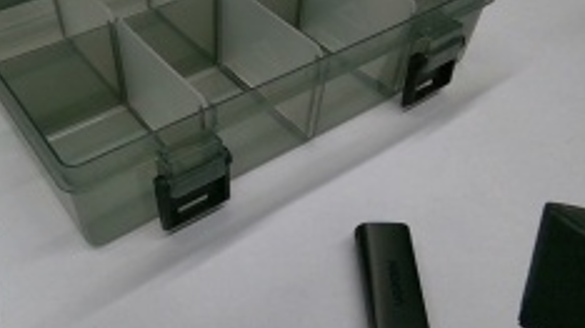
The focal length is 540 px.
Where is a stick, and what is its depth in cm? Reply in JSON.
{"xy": [396, 316], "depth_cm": 16.1}
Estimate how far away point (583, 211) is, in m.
0.073
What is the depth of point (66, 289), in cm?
17.7
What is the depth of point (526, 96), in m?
0.240
